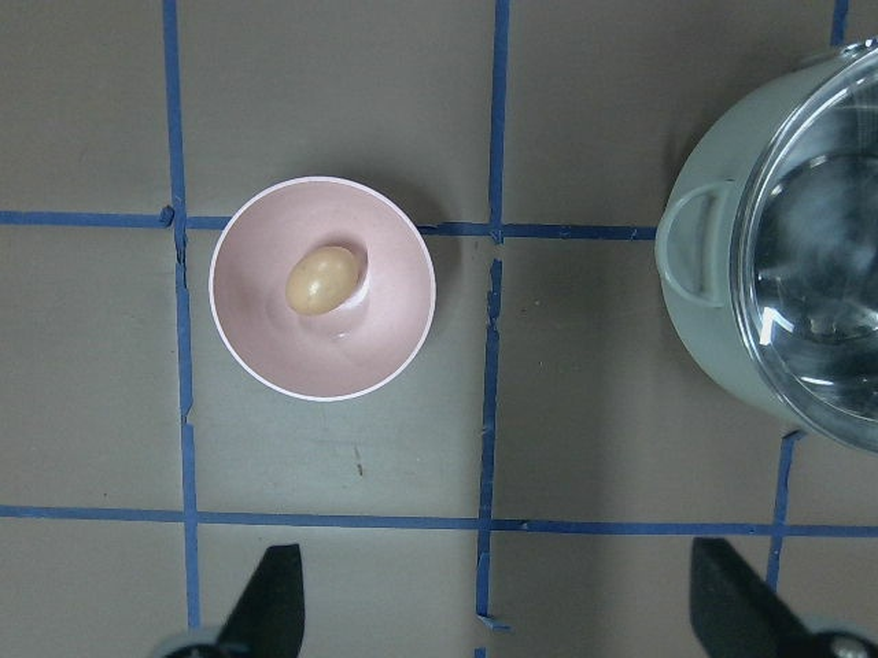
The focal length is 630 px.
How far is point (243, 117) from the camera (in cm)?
46.6
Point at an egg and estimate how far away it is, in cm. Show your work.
Location: (324, 277)
Endpoints: (293, 309), (350, 252)
Span in pixels = √((350 - 293)² + (309 - 252)²) = 81 px
True span ≈ 5.7 cm
Depth = focal length × true span / span in pixels = 630 × 5.7 / 81 = 44.3 cm
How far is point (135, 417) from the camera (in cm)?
50.2
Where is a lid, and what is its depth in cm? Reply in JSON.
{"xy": [805, 226], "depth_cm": 42.8}
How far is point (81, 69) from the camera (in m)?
0.459
